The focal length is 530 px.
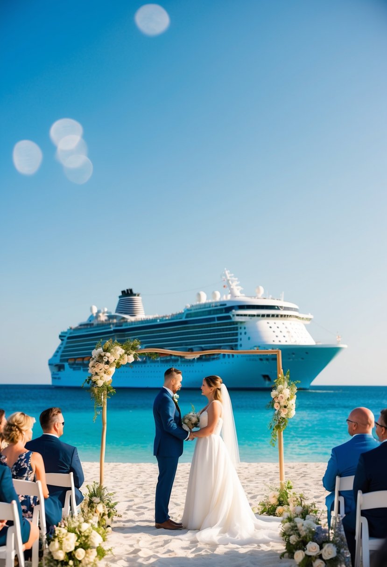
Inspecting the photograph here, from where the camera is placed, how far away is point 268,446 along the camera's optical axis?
17406 mm

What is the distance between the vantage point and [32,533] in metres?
3.40

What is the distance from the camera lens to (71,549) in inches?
133

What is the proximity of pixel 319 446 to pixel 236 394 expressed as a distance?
65.0ft

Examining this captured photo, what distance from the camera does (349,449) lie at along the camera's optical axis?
3734mm

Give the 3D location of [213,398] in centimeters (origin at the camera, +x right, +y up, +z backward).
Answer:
(19, -111, -507)

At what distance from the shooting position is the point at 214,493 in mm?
4918

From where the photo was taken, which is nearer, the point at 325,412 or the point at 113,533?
the point at 113,533

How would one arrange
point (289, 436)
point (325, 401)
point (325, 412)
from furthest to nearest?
point (325, 401)
point (325, 412)
point (289, 436)

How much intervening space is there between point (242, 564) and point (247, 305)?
3470 cm

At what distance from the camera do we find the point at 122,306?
5531cm

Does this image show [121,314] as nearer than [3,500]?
No

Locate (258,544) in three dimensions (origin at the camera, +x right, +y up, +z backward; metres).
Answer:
(0.55, -2.20, -4.45)

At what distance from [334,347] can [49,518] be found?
1395 inches

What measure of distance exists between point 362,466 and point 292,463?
9639mm

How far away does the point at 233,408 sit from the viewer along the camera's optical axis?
32.0 metres

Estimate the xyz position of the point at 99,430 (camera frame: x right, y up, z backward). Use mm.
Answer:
(-4160, -6498, -23391)

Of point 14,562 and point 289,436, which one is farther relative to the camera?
point 289,436

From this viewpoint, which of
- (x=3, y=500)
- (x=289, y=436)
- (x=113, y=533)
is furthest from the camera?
(x=289, y=436)

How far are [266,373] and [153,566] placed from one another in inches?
1319

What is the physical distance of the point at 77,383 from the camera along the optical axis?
51.6m

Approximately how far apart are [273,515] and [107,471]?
561 centimetres

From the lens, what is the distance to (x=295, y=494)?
559cm
